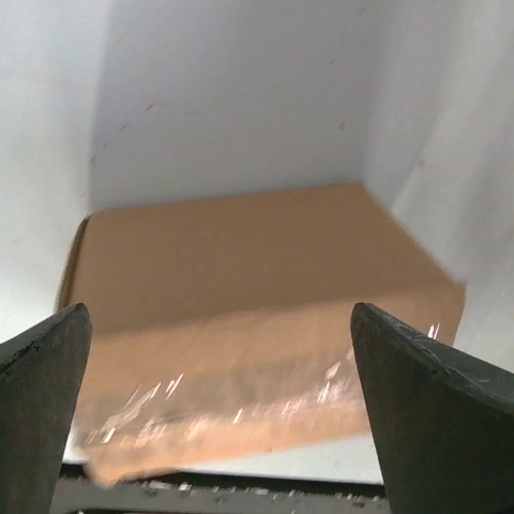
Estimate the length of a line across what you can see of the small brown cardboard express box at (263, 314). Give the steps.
Real span ≈ 14.7 cm
Edges: (248, 195), (280, 447)
Span in the image = sqrt((280 - 248)^2 + (447 - 195)^2) = 254 px
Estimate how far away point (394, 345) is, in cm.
11.2
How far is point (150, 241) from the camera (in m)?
0.250
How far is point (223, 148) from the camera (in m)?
0.280
